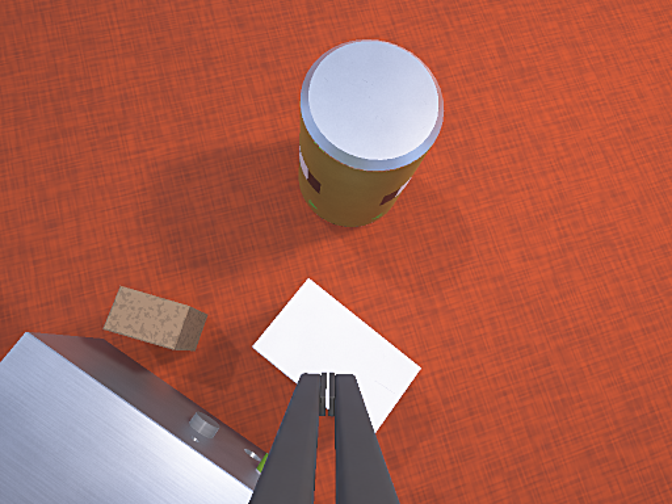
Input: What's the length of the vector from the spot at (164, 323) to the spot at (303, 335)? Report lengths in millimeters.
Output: 76
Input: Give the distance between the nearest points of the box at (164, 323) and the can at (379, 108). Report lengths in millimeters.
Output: 100
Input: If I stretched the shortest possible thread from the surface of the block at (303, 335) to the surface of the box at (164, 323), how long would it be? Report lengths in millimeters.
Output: 41
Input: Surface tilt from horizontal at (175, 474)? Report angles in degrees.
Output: 0
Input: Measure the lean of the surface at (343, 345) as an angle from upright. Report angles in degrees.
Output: 90
